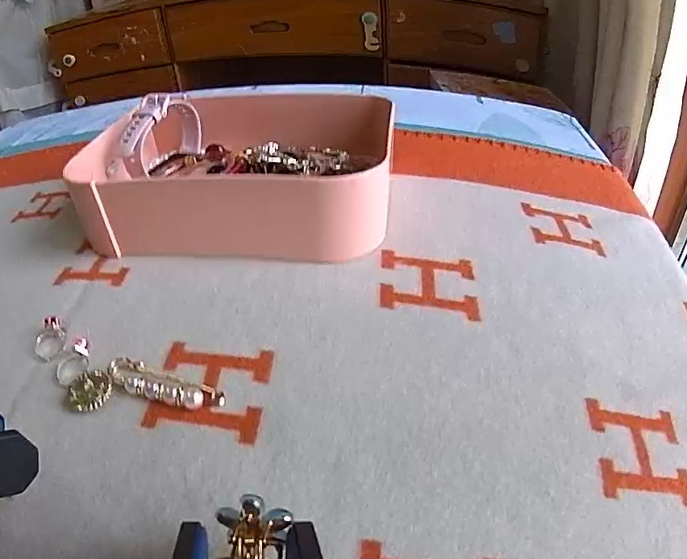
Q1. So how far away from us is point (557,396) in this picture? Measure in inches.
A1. about 7.1 in

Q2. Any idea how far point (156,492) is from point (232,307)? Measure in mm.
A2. about 93 mm

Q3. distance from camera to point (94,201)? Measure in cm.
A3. about 22.9 cm

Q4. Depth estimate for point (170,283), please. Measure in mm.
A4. about 232 mm

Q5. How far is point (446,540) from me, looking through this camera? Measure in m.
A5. about 0.135 m

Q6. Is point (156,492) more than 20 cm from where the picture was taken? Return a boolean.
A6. false

